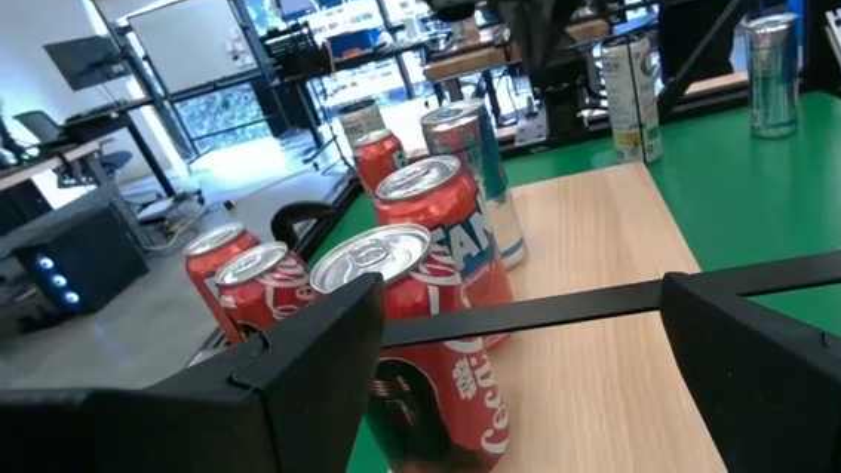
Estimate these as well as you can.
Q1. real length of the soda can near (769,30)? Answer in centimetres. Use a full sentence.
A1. Measured end to end, the soda can near (769,30) is approximately 14.3 cm.

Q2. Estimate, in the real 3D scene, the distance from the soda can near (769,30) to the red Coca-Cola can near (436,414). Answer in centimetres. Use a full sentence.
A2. Measured point to point, the soda can near (769,30) and the red Coca-Cola can near (436,414) are 57.2 cm apart.

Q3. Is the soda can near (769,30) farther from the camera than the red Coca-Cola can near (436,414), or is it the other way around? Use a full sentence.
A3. Of the soda can near (769,30) and the red Coca-Cola can near (436,414), the one with the larger depth is the soda can.

